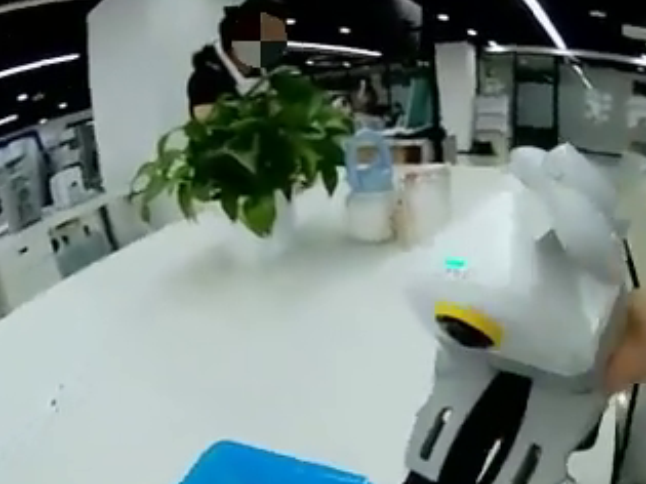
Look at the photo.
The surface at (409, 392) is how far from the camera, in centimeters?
37.6
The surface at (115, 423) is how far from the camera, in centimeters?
39.6
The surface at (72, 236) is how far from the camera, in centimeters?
331.7
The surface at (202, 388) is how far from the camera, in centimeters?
43.4
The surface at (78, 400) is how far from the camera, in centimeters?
44.9
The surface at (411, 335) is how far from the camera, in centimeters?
47.4
